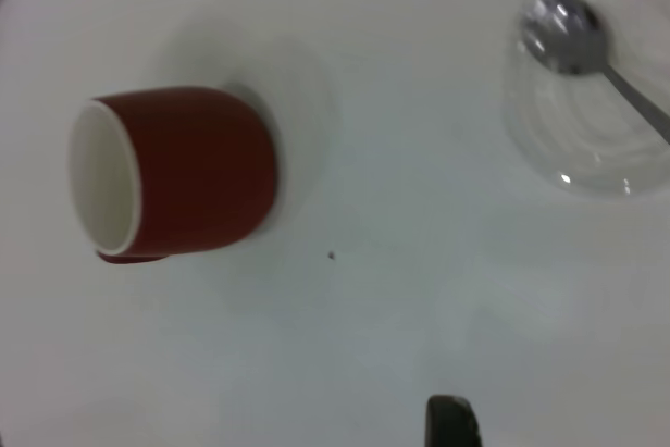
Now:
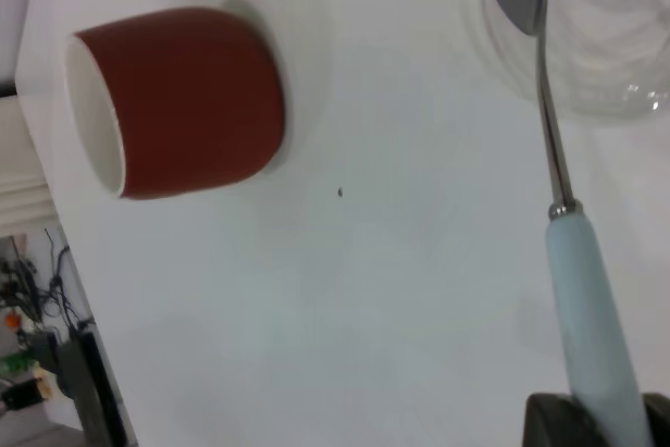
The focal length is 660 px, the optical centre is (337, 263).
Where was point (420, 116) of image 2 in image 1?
[422, 183]
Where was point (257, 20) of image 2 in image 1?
[254, 101]
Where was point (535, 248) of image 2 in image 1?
[531, 292]
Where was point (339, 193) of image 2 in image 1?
[330, 255]
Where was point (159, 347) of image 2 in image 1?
[84, 430]
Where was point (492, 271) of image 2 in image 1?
[488, 315]
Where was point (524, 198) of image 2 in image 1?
[522, 249]
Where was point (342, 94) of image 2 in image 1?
[342, 165]
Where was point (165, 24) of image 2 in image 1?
[178, 98]
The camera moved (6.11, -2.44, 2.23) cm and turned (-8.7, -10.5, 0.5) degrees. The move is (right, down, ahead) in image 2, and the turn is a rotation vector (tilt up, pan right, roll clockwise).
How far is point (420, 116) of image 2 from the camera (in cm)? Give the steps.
Match in image 1: (422, 183)
Lens distortion: small
With the camera's turn undone = (422, 183) rotated by (8.7, 10.5, -0.5) degrees = (553, 71)
Disparity in x = 553 − 420 = 133 px
Pixels from centre = 553 − 337 = 216 px
Depth = (focal length × move right − pixels from centre × move ahead) / disparity = (660 × 6.11 − 216 × 2.23) / 133 = (4032.6 − 481.68) / 133 = 3550.92 / 133 = 26.7 cm
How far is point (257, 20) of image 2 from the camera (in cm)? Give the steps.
Match in image 1: (254, 101)
Lens distortion: small
With the camera's turn undone = (254, 101) rotated by (8.7, 10.5, -0.5) degrees = (373, -9)
Disparity in x = 373 − 257 = 116 px
Pixels from centre = 373 − 337 = 36 px
Depth = (focal length × move right − pixels from centre × move ahead) / disparity = (660 × 6.11 − 36 × 2.23) / 116 = (4032.6 − 80.28) / 116 = 3952.32 / 116 = 34.1 cm
